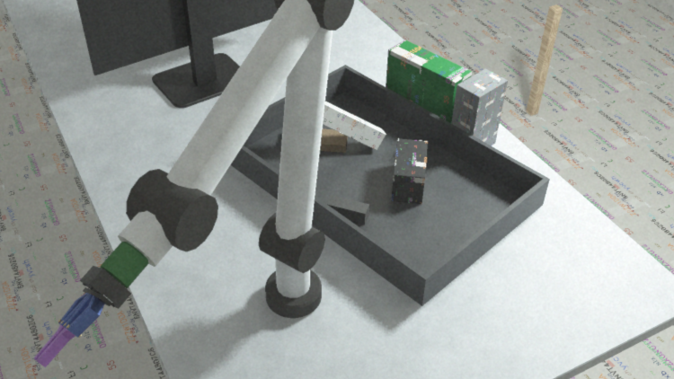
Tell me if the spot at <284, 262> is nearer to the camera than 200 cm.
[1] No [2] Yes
2
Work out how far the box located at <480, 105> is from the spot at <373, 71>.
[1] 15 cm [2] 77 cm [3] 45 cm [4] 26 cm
3
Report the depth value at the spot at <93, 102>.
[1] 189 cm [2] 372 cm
1
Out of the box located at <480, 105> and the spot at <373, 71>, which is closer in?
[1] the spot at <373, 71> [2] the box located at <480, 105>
2
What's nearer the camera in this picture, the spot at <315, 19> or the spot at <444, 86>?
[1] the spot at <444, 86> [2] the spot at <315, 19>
2
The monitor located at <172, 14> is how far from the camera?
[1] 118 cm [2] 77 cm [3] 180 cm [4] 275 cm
3
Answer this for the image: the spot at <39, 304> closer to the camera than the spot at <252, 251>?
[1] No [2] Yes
1
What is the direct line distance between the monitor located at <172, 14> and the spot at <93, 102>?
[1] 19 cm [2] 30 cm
2
